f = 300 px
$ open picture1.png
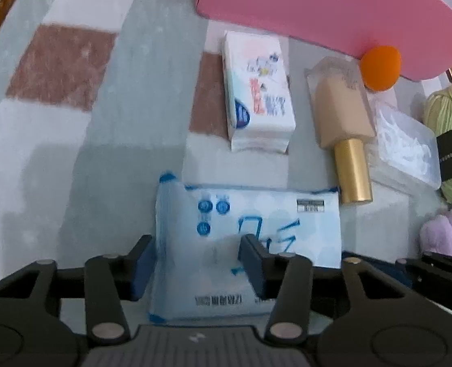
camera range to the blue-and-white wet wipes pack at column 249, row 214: 15.8 cm
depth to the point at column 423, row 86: 30.3 cm
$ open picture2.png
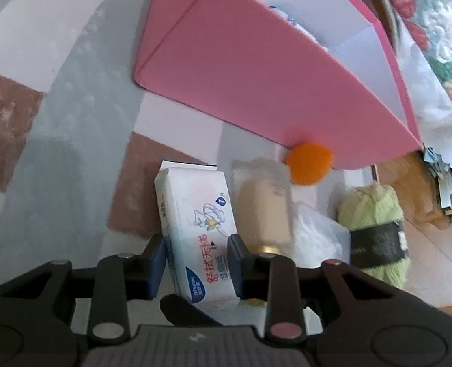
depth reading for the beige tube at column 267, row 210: 21.1 cm
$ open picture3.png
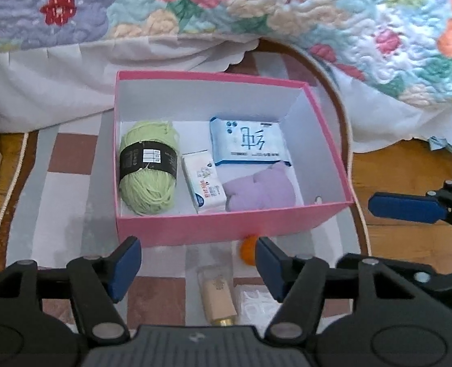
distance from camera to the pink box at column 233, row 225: 33.3 cm
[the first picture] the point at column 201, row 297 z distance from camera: 14.3 cm
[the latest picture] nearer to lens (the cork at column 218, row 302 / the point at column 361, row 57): the cork at column 218, row 302
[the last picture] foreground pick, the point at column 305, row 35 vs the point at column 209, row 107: the point at column 305, row 35
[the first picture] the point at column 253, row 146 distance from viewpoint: 19.2 cm
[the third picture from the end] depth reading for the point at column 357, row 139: 19.6 cm
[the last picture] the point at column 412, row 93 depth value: 41.1 cm
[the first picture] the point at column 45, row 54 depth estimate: 16.6 cm
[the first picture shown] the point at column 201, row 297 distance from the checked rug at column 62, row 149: 11.4 cm
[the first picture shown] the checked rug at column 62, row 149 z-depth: 15.8 cm
